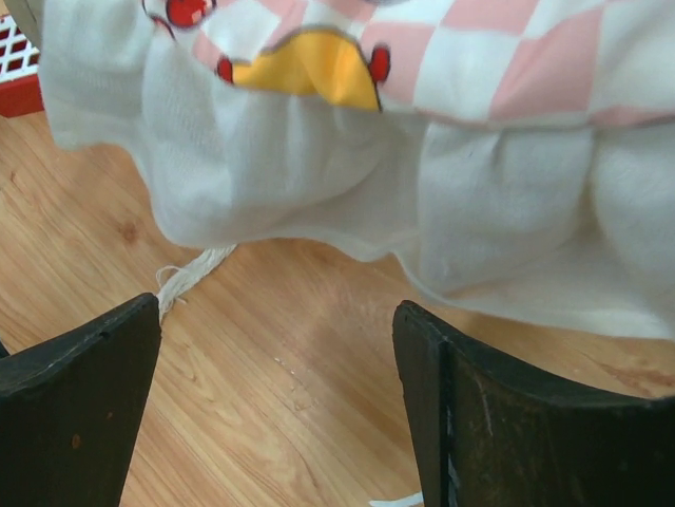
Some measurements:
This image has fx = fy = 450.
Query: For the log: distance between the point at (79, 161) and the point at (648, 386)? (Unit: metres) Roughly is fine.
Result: ~0.33 metres.
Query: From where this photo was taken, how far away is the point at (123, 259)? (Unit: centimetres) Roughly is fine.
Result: ~26 centimetres.
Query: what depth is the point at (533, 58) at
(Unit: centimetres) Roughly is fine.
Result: ~8 centimetres.
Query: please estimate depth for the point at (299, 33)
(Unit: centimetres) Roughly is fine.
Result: ~9 centimetres.
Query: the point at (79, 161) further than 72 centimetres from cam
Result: Nope.
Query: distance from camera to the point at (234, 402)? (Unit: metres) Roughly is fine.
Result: ~0.22 metres.
